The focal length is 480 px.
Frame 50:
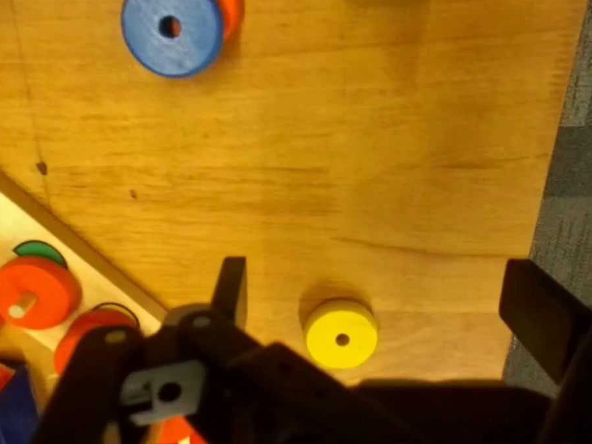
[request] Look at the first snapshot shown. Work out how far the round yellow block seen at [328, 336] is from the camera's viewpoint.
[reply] 0.238 m
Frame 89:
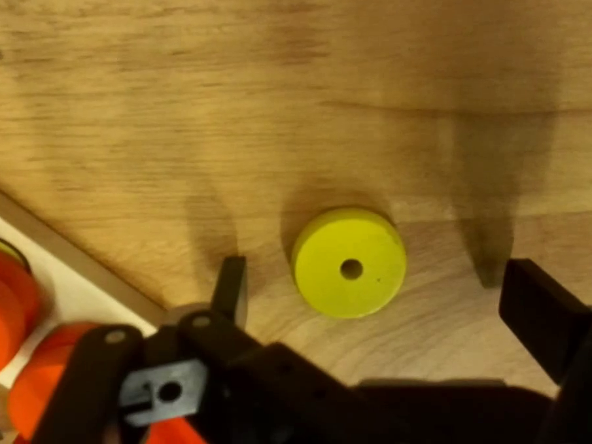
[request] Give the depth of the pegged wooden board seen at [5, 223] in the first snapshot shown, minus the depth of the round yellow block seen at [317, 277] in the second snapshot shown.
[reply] 0.064 m
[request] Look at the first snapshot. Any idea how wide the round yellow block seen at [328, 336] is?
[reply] 0.037 m
